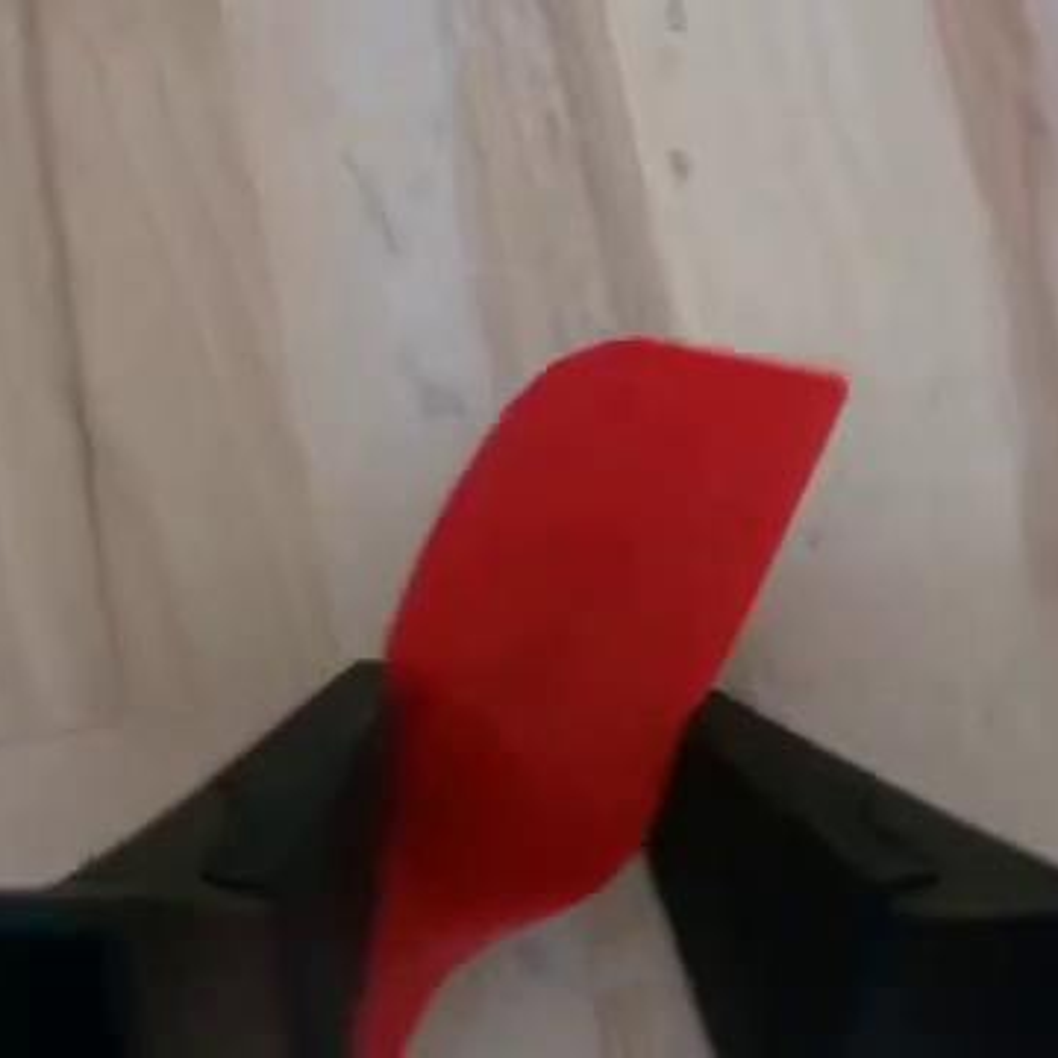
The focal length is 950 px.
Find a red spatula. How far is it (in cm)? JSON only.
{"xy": [624, 498], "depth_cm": 9.7}
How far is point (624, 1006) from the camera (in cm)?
10.4
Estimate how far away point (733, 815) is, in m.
0.08
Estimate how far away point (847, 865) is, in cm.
6.1
